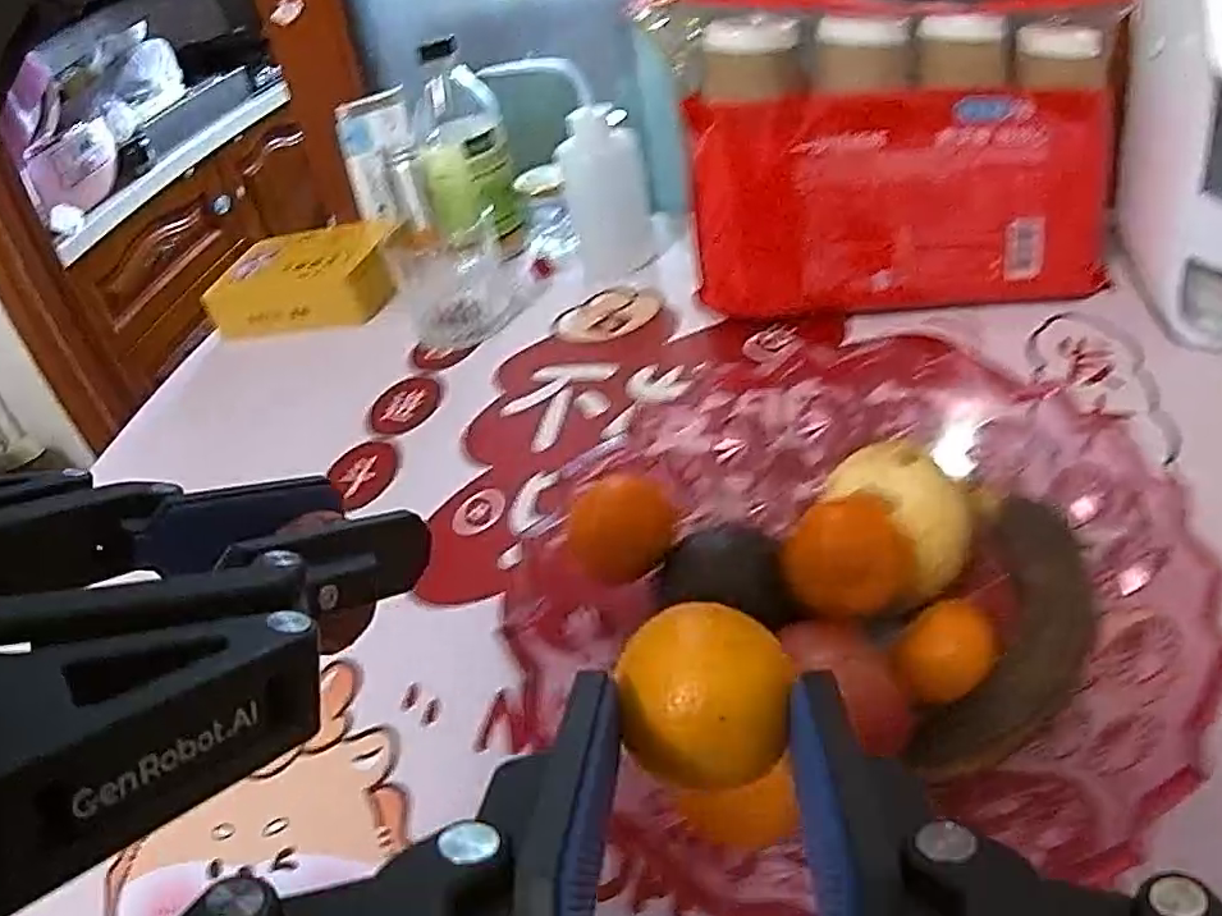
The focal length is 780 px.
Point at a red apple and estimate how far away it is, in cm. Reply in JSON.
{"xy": [874, 696], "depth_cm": 25.2}
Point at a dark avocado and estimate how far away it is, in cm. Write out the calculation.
Location: (717, 564)
Edges: (667, 557), (783, 582)
Size in the image = √((783 − 667)² + (582 − 557)²) = 119 px
Actual size ≈ 4.6 cm
Depth = focal length × actual size / size in the image = 780 × 4.6 / 119 = 30.2 cm
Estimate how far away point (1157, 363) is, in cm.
44.8
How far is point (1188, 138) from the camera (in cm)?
36.6
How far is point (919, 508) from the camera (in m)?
0.304
